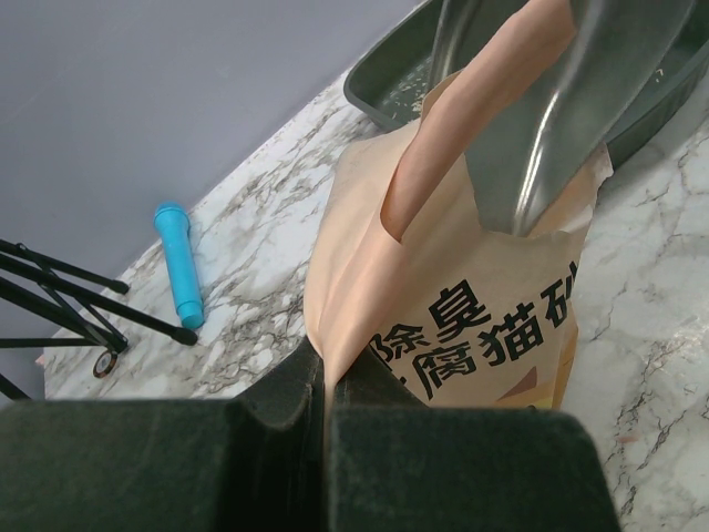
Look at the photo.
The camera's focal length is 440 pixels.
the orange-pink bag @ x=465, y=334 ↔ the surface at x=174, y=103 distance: 23 inches
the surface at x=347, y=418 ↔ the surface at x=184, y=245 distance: 24 inches
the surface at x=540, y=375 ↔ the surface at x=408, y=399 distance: 6 inches
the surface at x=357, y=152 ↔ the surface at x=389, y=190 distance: 2 inches
